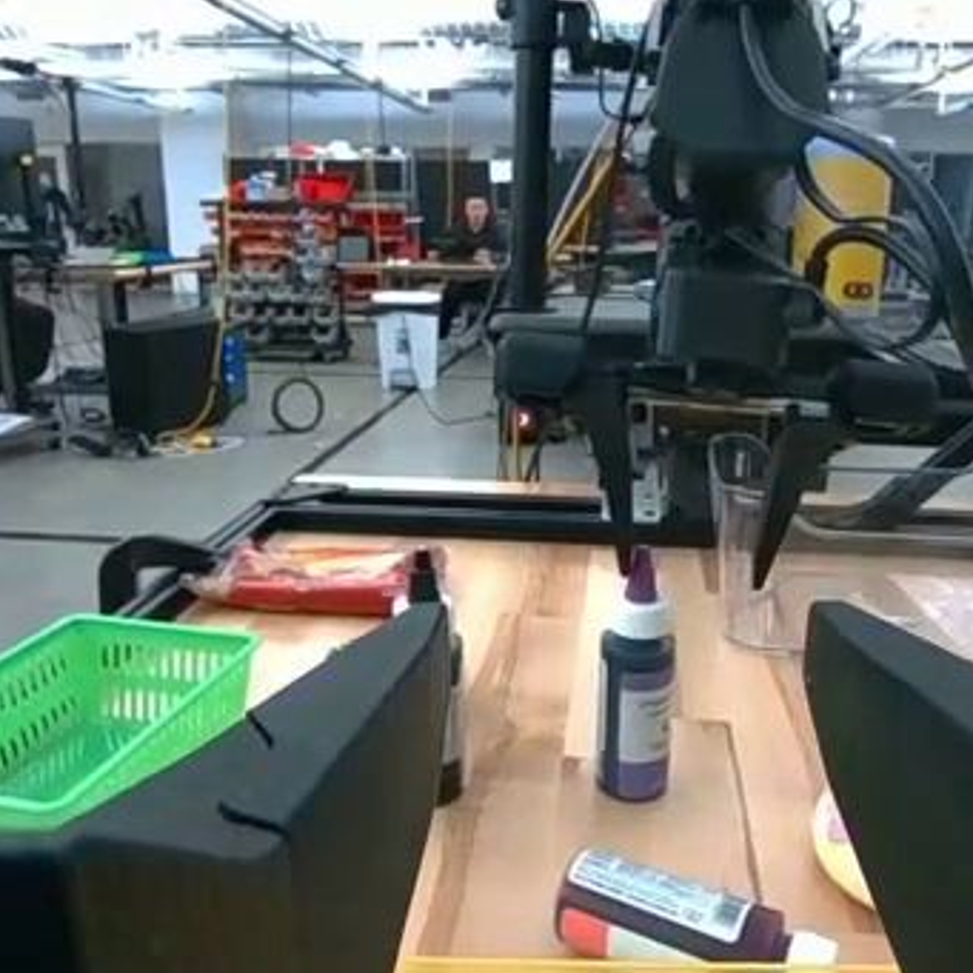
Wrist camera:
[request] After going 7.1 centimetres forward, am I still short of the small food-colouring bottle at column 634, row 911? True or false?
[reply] true
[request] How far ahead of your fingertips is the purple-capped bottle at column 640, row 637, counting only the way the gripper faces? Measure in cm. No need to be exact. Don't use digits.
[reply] twenty-six centimetres
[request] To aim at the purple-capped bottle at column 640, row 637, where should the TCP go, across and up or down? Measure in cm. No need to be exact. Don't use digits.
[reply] three centimetres to the right / fifteen centimetres down
